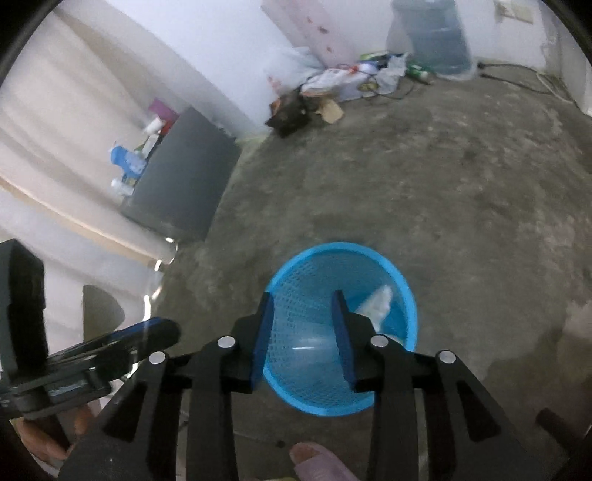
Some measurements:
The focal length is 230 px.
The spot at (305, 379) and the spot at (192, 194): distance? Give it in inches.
34.6in
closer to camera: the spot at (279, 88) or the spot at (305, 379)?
the spot at (305, 379)
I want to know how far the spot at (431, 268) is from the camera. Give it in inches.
17.6in
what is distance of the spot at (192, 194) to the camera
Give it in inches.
36.0in
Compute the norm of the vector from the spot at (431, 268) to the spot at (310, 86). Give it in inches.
33.7in
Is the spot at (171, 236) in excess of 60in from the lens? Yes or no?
no
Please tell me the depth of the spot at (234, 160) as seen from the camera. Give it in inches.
42.8in
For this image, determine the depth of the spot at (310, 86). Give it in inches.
32.0in
